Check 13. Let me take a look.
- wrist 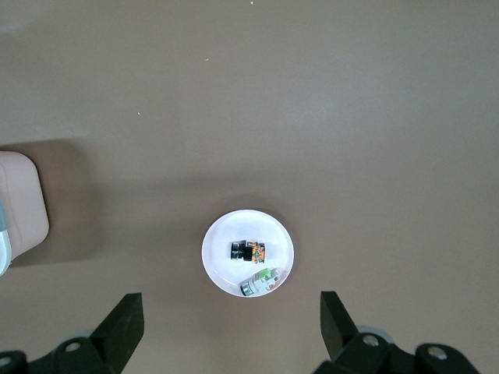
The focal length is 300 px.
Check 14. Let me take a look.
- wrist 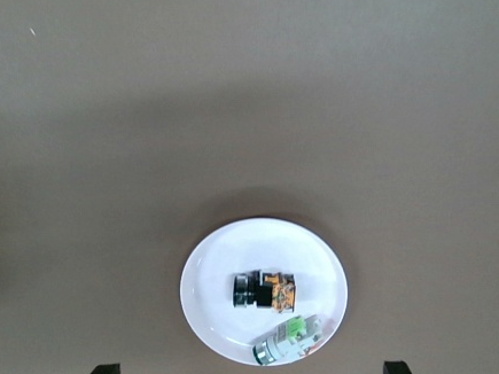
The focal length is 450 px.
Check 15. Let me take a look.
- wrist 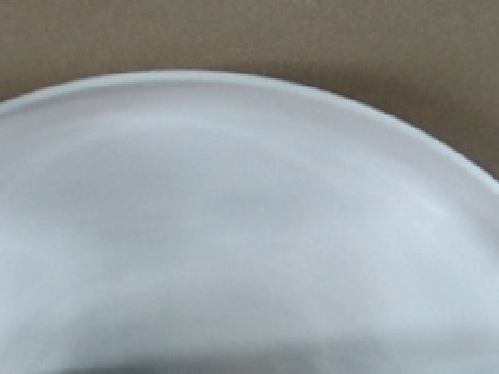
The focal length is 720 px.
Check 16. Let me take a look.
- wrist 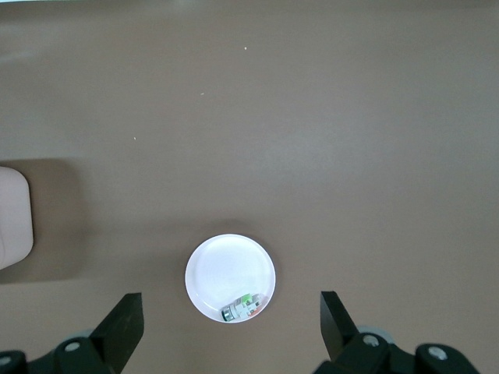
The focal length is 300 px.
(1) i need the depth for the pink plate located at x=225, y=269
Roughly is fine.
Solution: Measured from the camera, the pink plate located at x=225, y=269 is 63 cm away.
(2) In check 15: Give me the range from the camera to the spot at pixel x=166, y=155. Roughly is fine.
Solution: Looking through the camera, the spot at pixel x=166, y=155 is about 14 cm away.
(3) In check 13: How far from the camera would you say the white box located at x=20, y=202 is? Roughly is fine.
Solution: The white box located at x=20, y=202 appears at a camera distance of 54 cm.
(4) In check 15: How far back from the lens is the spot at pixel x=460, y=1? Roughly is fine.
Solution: The distance between the camera and the spot at pixel x=460, y=1 comes out to 14 cm.
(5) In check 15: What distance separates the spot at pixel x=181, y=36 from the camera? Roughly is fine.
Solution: Along the camera's viewing axis, the spot at pixel x=181, y=36 is 15 cm out.
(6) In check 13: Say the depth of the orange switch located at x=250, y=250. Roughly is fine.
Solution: Seen from the camera, the orange switch located at x=250, y=250 lies at a depth of 59 cm.
